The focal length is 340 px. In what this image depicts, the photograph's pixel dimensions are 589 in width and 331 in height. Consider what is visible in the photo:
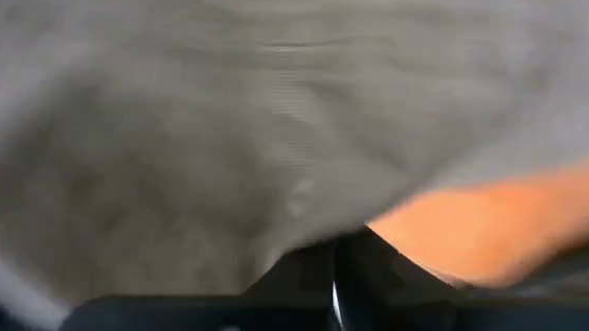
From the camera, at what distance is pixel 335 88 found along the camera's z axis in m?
0.18

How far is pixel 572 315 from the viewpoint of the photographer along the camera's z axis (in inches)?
1.33

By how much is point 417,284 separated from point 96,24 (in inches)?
8.05

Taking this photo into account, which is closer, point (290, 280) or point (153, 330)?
point (153, 330)

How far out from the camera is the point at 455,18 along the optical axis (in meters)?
0.17

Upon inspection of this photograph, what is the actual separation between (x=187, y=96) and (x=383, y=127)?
10.6 centimetres

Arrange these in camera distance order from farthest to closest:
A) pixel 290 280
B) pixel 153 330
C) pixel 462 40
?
pixel 462 40, pixel 290 280, pixel 153 330

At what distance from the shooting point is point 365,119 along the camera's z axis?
0.587 feet

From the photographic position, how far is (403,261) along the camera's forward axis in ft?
0.22

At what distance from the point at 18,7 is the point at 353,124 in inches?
7.42

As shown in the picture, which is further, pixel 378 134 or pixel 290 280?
pixel 378 134

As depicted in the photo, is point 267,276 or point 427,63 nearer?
point 267,276

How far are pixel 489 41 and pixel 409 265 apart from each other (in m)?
0.15

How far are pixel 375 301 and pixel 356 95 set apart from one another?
0.13m

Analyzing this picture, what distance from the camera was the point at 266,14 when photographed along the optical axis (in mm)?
187

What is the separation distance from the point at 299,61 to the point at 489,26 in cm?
9.8

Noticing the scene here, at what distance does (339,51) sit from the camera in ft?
0.60

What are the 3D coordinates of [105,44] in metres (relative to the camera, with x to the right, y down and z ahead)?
(-0.102, -0.065, 0.186)

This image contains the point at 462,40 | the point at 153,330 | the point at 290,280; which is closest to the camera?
the point at 153,330

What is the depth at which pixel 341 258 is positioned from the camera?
0.08 meters

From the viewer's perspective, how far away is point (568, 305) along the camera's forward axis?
0.112 ft

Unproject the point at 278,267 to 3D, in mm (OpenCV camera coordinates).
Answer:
(-3, 20, 66)

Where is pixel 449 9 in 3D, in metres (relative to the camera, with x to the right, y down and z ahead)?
(0.077, -0.078, 0.167)
